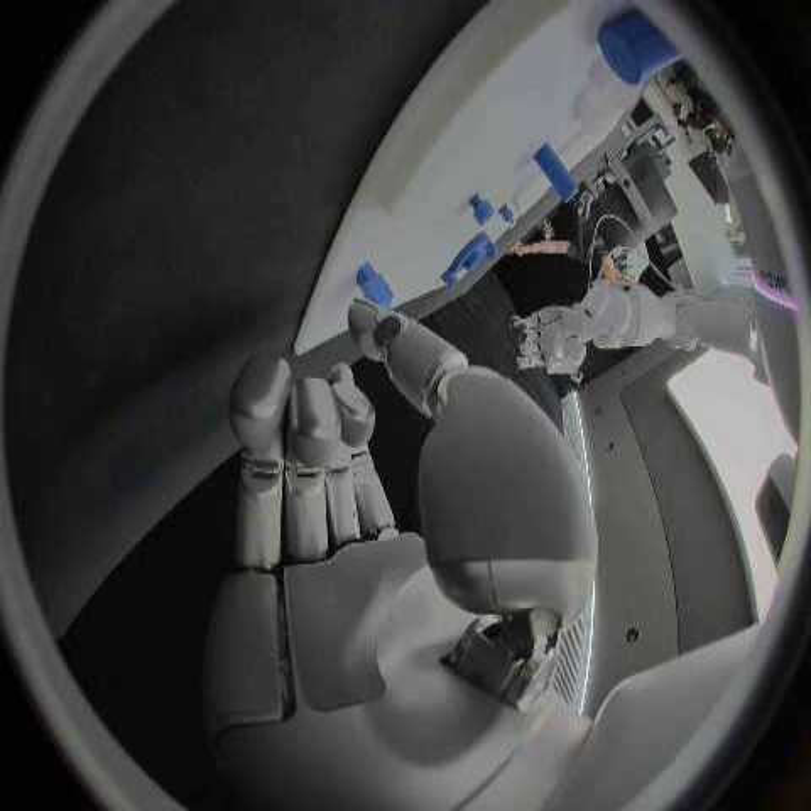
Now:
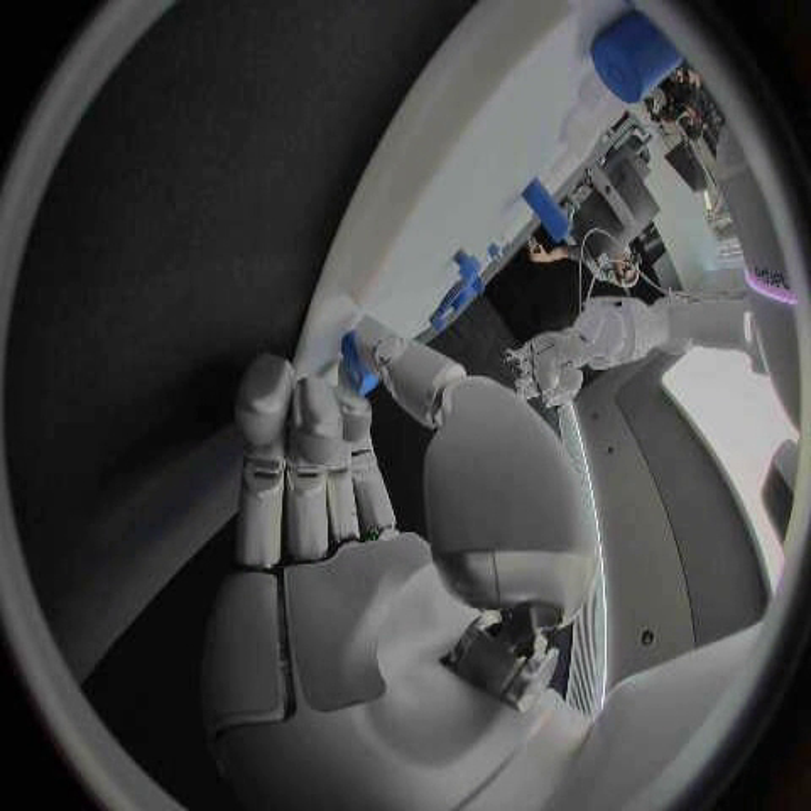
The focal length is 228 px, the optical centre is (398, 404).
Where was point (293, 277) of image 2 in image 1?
[335, 186]
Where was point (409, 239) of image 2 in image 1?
[436, 164]
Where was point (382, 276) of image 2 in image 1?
[412, 192]
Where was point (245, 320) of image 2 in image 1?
[292, 213]
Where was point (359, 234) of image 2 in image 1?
[395, 156]
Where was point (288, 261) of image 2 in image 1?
[335, 169]
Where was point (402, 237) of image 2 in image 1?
[431, 160]
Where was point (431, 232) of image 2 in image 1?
[453, 166]
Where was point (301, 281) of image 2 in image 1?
[341, 192]
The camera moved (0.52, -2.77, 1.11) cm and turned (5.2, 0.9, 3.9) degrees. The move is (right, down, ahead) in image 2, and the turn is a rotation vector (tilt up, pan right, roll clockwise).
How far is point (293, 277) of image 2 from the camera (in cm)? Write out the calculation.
Same point in image 1: (335, 186)
Lens distortion: too large to triangulate
Depth by eye ≈ 7.0 cm
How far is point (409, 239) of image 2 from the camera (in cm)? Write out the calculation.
Same point in image 1: (436, 164)
Lens distortion: too large to triangulate
Depth by eye ≈ 6.7 cm
